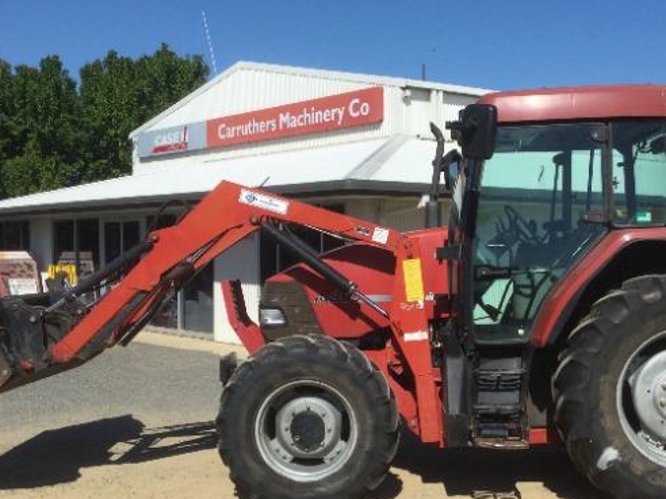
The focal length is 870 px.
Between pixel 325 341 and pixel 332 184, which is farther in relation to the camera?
pixel 332 184

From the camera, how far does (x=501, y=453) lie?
267 inches

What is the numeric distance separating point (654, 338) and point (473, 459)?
2117mm

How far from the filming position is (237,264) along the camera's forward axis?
15.2 meters

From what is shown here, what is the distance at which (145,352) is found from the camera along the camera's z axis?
14008 millimetres

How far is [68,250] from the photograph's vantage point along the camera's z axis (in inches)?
820

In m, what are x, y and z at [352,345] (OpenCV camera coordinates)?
(0.13, 0.63, 5.69)

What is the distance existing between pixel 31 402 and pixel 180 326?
7.34m

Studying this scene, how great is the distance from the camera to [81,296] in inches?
256

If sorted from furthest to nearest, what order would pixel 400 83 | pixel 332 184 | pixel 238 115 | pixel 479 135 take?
pixel 238 115
pixel 400 83
pixel 332 184
pixel 479 135

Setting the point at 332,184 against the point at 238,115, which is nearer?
the point at 332,184

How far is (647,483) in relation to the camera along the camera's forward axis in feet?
16.2

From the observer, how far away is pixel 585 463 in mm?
4960

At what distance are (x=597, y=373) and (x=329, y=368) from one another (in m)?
1.60

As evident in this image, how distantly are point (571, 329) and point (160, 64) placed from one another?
3330 cm

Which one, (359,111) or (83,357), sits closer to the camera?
(83,357)

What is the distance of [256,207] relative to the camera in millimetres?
6017

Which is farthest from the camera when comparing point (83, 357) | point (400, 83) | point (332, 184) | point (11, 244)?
point (11, 244)

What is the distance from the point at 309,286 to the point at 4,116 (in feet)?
88.5

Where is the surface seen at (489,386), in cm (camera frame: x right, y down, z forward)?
(95, 83, 522)

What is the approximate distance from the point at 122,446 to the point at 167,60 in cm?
3124

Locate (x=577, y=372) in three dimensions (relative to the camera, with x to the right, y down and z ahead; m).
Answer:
(1.41, 0.71, 4.92)

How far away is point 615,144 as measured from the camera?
17.4ft
